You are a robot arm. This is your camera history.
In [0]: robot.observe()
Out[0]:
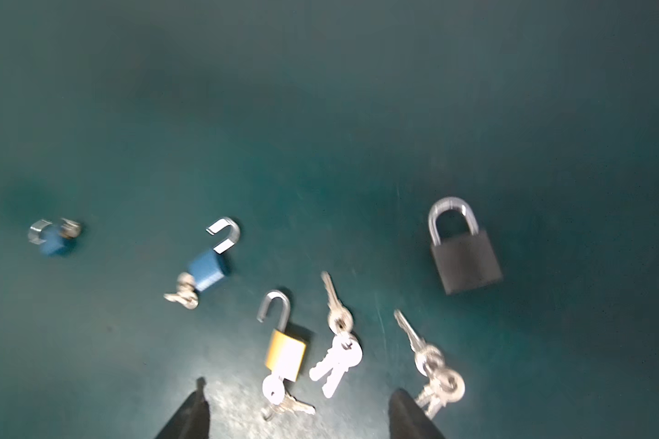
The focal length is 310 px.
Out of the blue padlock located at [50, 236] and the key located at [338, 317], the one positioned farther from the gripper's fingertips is the blue padlock.
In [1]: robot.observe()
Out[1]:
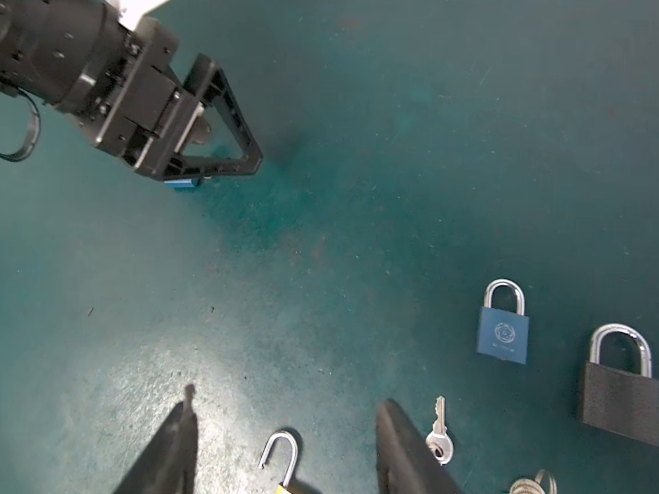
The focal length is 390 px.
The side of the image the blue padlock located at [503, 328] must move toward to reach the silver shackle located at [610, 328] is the right.
